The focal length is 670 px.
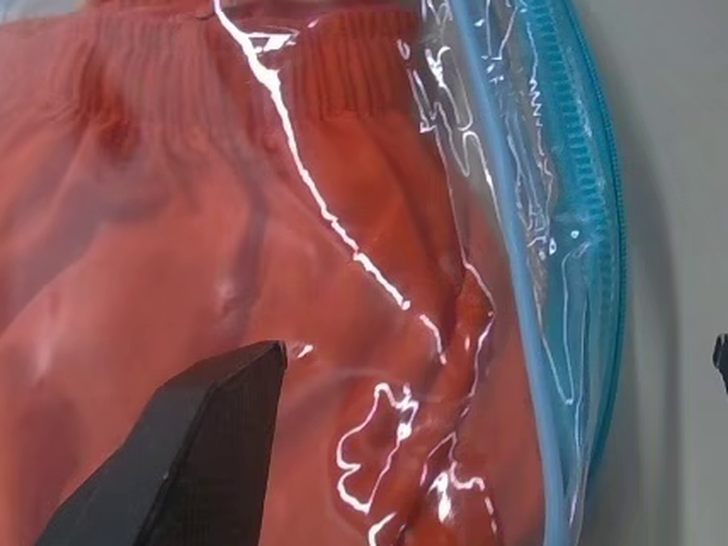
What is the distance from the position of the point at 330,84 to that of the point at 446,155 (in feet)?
0.105

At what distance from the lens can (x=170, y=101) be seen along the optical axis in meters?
0.180

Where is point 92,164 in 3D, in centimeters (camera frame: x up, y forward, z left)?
(2.8, 18.1, 6.9)

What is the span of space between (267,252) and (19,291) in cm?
6.5

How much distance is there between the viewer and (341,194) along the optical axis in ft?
0.505

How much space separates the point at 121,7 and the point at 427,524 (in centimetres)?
15.6

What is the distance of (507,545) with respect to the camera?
4.62 inches

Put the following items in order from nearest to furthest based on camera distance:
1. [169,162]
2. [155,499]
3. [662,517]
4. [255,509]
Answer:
[155,499] < [255,509] < [662,517] < [169,162]

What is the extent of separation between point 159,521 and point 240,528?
1.9 centimetres

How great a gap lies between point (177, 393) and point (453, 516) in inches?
2.61

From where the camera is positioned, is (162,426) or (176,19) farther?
(176,19)

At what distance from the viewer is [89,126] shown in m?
0.184

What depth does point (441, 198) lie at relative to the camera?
0.154 metres

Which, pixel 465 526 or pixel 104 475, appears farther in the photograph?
pixel 465 526

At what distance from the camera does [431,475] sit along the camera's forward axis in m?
0.127

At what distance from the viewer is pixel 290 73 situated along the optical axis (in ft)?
0.546

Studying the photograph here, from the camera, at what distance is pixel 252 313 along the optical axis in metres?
0.159

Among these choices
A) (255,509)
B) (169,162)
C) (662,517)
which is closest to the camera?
(255,509)

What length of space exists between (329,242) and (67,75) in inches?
3.60

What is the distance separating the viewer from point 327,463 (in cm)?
13.6

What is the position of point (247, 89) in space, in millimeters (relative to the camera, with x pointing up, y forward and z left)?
(45, 172, 28)

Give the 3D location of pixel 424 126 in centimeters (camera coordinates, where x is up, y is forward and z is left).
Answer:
(3.5, 16.3, -1.5)
